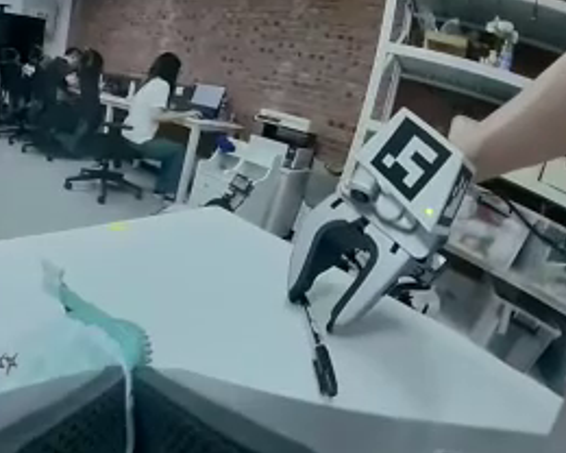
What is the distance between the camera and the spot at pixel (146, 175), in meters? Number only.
3.180

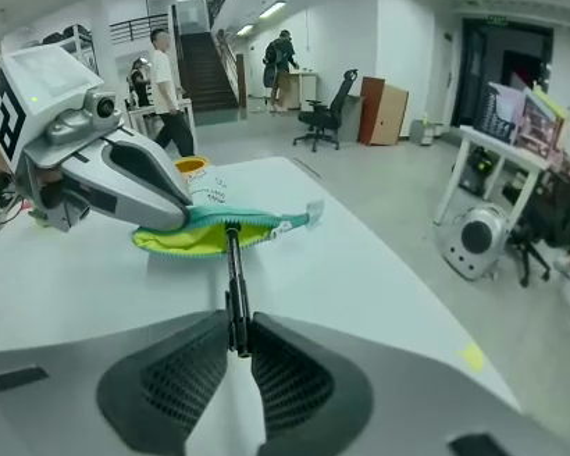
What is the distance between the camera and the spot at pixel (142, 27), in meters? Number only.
3.382

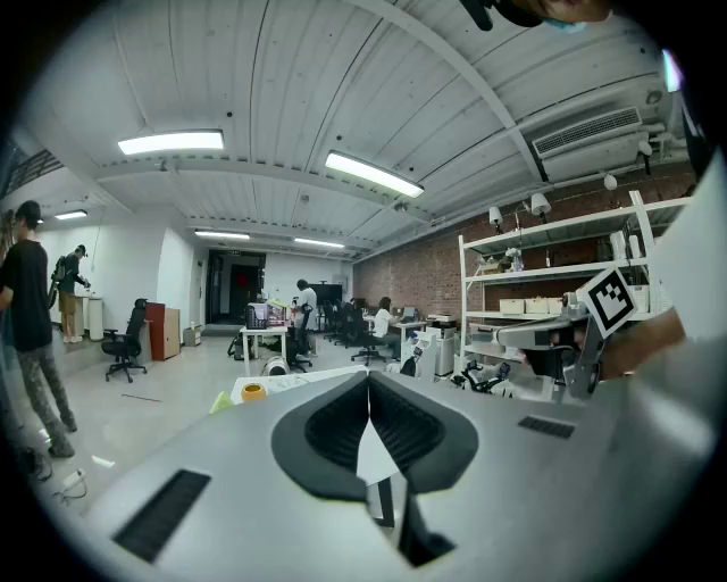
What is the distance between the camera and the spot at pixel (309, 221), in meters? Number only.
3.574

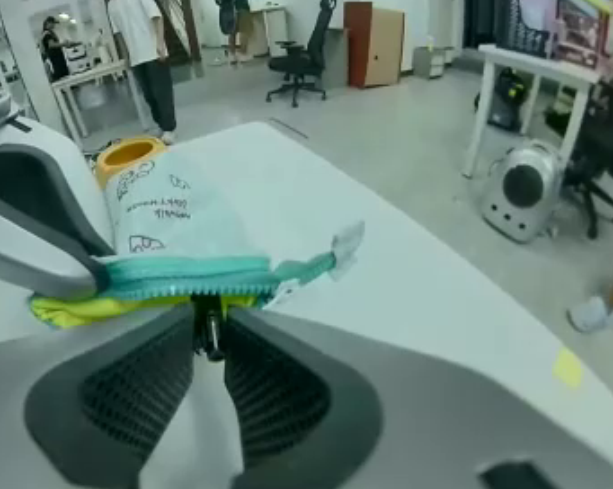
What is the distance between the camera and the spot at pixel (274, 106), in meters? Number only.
2.682

